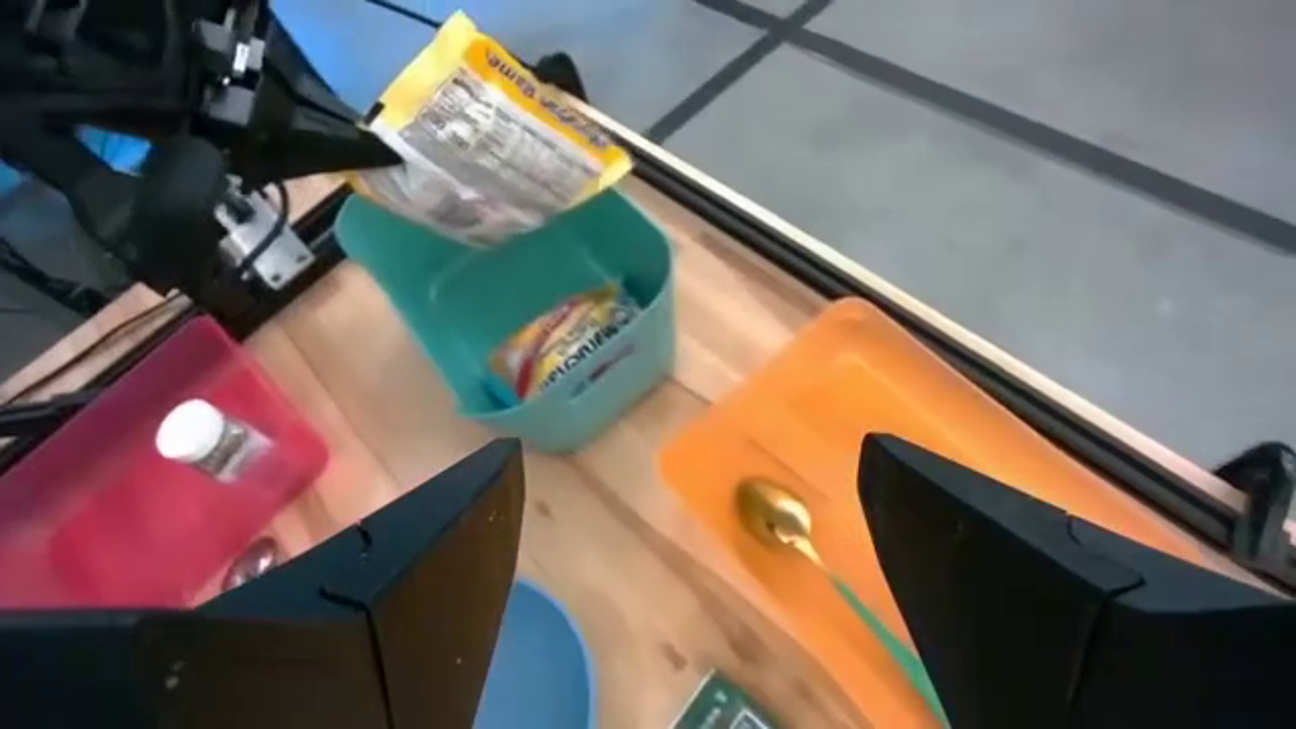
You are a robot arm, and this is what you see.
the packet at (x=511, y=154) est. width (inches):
4.3
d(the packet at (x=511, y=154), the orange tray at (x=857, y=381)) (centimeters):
30.0
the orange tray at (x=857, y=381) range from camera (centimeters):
49.8
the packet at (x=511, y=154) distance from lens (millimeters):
358
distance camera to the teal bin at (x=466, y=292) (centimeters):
62.3
